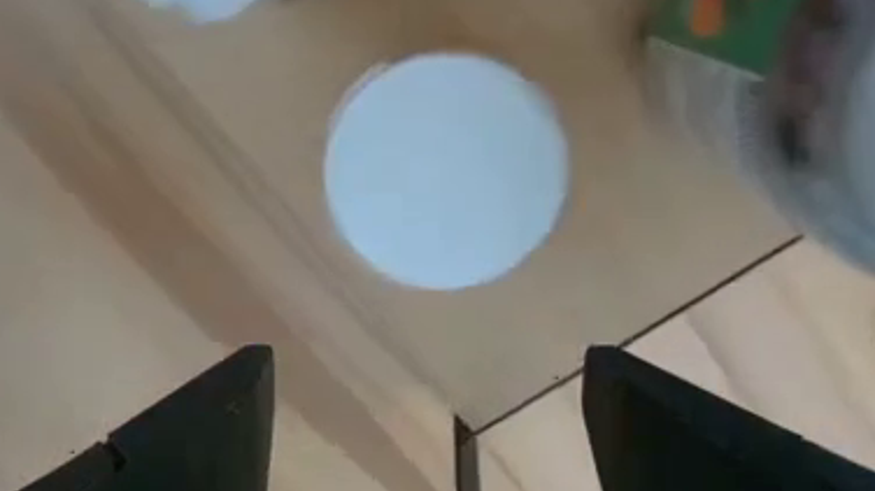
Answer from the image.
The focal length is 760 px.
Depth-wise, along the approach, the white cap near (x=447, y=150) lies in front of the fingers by 4.2 centimeters.
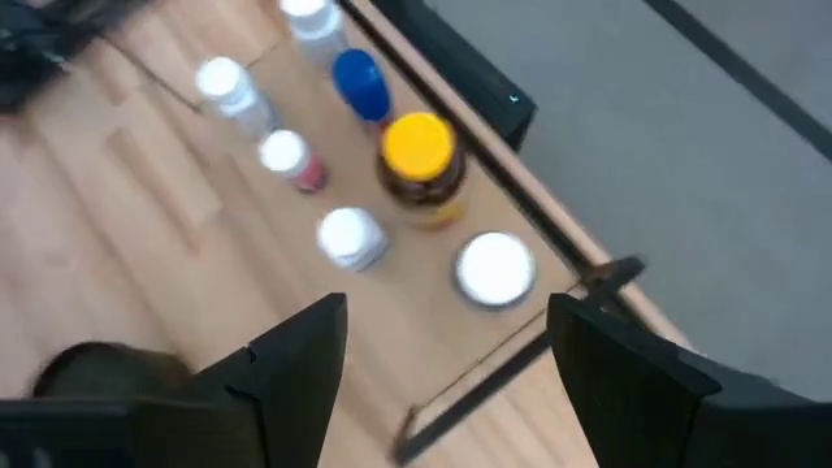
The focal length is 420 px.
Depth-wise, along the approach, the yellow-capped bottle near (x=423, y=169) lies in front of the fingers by 19.5 centimeters.
